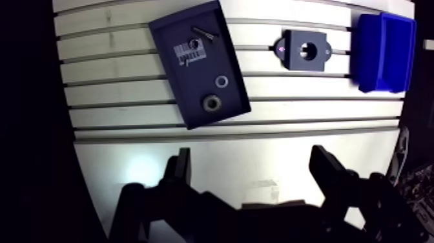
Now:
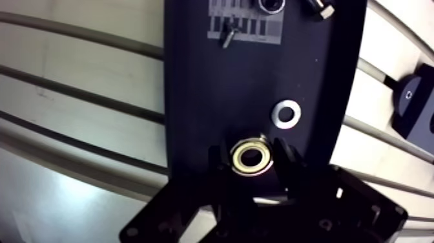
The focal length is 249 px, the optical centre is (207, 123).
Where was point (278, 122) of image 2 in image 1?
[220, 85]
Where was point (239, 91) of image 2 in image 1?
[199, 79]
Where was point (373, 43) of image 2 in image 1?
[249, 36]
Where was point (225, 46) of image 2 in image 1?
[187, 66]
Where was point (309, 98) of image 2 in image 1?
[228, 71]
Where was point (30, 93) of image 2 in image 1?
[114, 111]
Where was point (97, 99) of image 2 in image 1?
[147, 103]
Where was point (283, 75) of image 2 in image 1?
[213, 67]
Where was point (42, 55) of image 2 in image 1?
[117, 93]
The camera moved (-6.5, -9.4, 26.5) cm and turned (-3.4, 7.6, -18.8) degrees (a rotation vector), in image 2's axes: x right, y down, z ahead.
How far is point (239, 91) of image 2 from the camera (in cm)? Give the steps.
Match in image 1: (199, 79)
Lens distortion: small
Without the rotation = (199, 79) rotated by (3.4, -7.6, 18.8) degrees = (183, 58)
Shift in x = 183 - 239 = -56 px
Pixels from centre = 183 - 207 = -24 px
Depth = (focal length * move right - pixels from centre * move ahead) / shift = (249 * (-6.5) - (-24) * 26.5) / (-56) = (-1618.5 - (-636)) / (-56) = -982.5 / (-56) = 17.5 cm
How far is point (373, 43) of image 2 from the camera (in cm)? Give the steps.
Match in image 1: (249, 36)
Lens distortion: too large to triangulate
Depth: about 16.3 cm
